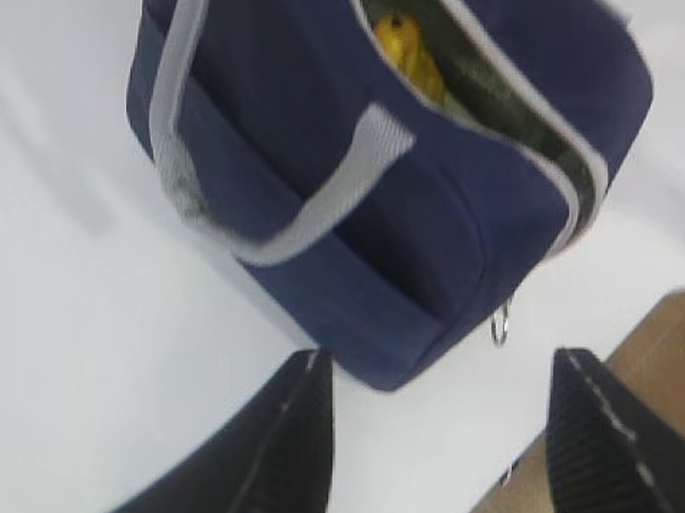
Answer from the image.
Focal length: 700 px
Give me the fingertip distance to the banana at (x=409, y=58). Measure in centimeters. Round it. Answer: 22 centimeters.
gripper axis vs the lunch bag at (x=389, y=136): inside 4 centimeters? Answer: Yes.
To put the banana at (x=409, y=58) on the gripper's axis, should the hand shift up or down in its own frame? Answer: Up.
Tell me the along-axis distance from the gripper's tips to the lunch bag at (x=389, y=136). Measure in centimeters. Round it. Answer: 13 centimeters.
